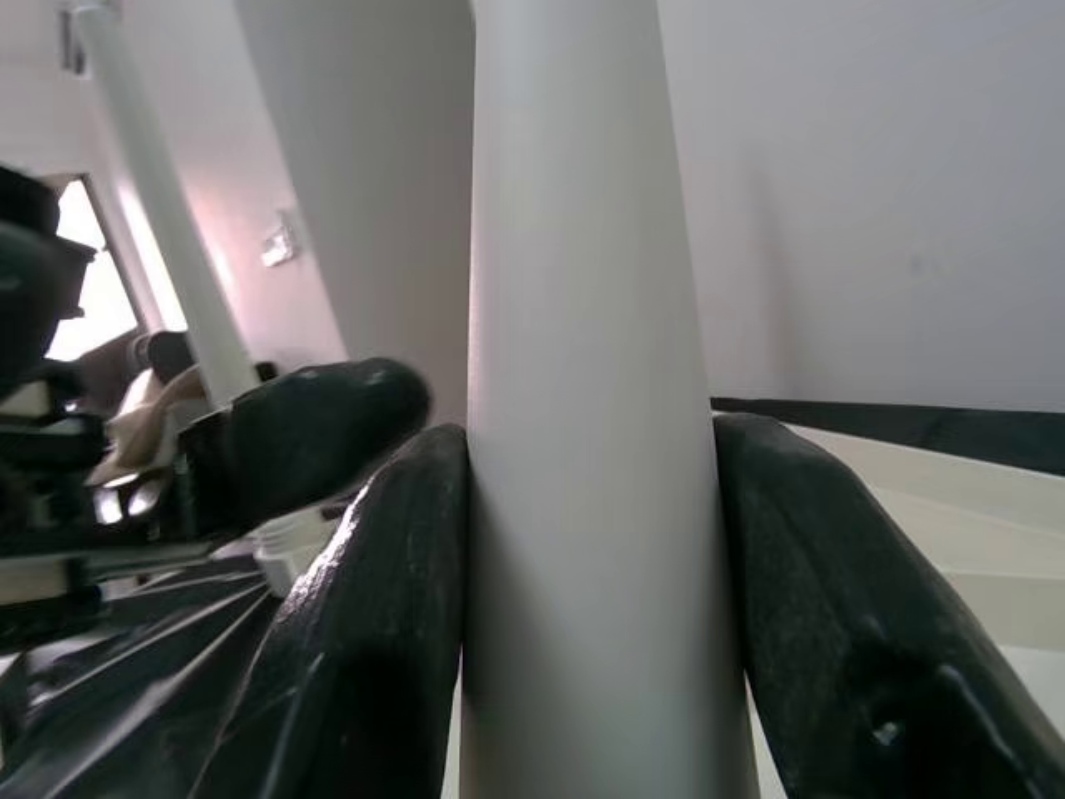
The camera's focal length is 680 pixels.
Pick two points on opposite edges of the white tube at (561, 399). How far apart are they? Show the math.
Physical size ~ 2.9 cm
Endpoints: (471, 399), (706, 399)
Size in the image = 706 - 471 = 235 px
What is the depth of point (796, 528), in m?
0.06
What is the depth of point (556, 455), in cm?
7.6
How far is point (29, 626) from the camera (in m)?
0.15
